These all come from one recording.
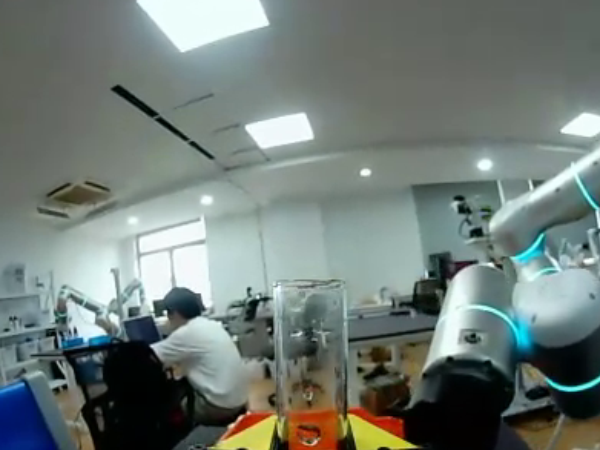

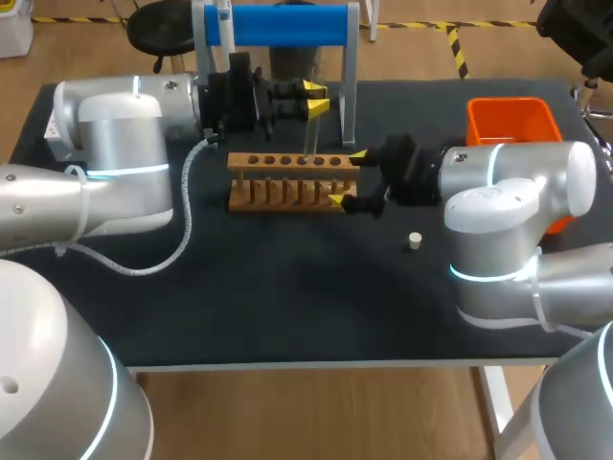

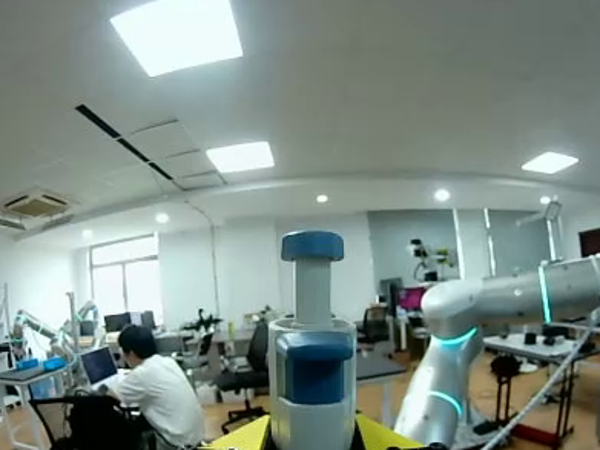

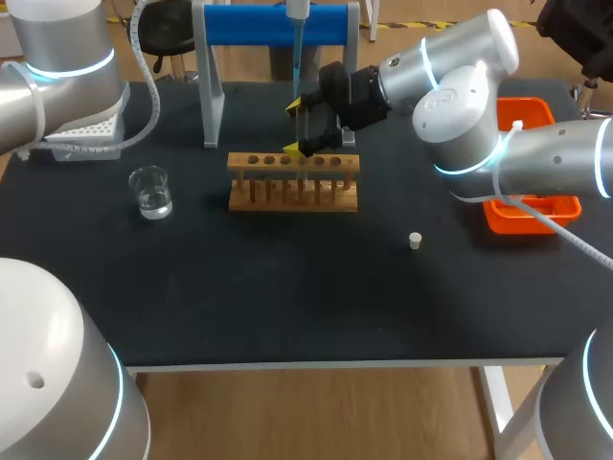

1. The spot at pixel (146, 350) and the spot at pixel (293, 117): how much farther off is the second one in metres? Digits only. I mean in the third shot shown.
0.86
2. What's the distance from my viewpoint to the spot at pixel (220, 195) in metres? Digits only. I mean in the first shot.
4.75
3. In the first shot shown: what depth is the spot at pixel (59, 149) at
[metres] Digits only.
2.44
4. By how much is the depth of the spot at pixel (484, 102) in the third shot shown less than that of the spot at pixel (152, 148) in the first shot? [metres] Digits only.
0.80
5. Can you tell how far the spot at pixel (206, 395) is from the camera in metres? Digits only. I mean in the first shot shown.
1.59
